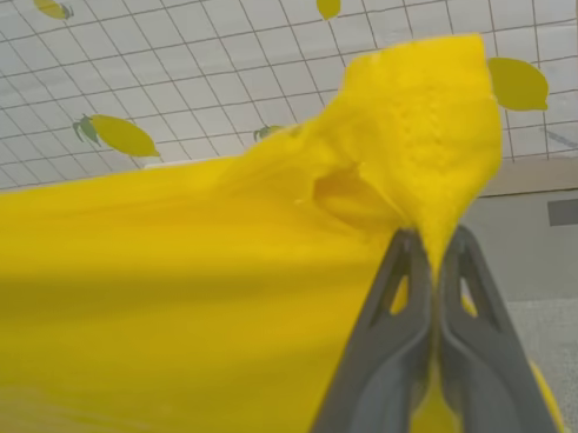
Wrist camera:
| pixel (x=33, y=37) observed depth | 33.0 in |
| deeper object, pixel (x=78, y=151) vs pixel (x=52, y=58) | Pixel (x=78, y=151) |
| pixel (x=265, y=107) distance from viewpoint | 32.5 in |
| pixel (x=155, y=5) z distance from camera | 29.5 in |
